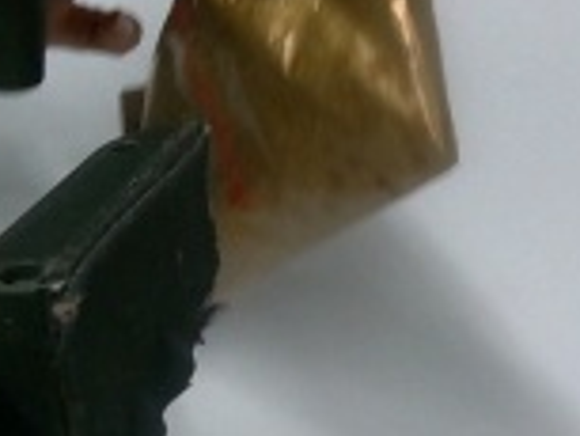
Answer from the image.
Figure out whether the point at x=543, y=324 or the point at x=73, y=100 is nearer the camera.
point at x=543, y=324
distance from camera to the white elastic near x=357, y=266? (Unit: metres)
no white elastic in view
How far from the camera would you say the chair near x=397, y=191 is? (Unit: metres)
not in this picture
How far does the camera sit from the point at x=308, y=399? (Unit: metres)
0.332
